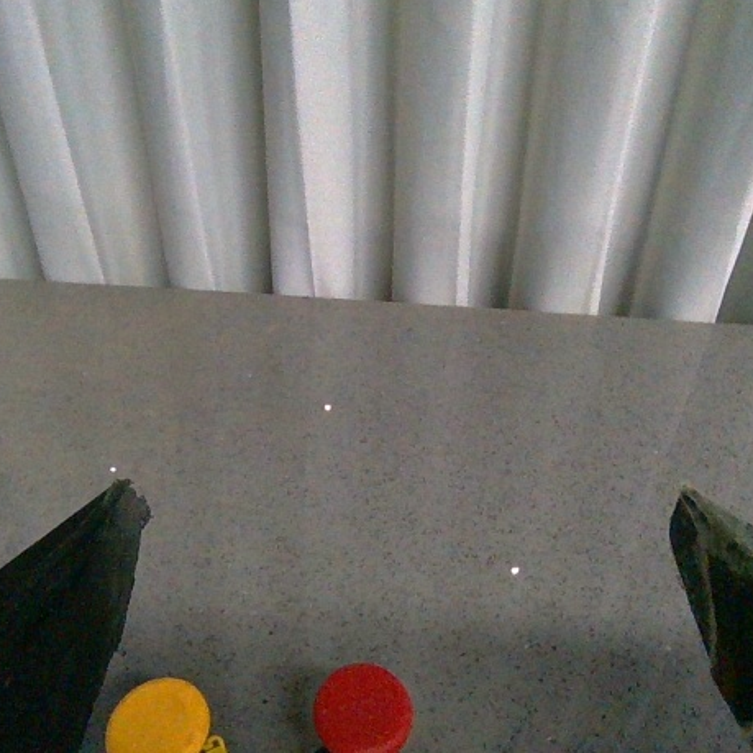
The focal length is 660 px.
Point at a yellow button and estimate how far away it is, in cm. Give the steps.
Position in the image: (158, 722)
Opposite edges: (110, 715), (210, 715)
Size in pixels = 210 - 110 = 100 px
Actual size ≈ 3.7 cm
Distance = focal length × actual size / size in pixels = 660 × 3.7 / 100 = 24.4 cm
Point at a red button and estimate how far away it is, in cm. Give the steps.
Position in the image: (361, 709)
Opposite edges: (314, 707), (412, 707)
Size in pixels = 412 - 314 = 98 px
Actual size ≈ 3.7 cm
Distance = focal length × actual size / size in pixels = 660 × 3.7 / 98 = 24.9 cm
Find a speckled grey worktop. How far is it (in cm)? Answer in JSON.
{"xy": [473, 410], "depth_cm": 54.2}
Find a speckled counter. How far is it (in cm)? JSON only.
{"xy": [342, 460], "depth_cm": 48.4}
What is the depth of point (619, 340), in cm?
65.5
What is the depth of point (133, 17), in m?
0.568
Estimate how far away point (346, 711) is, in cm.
24.4
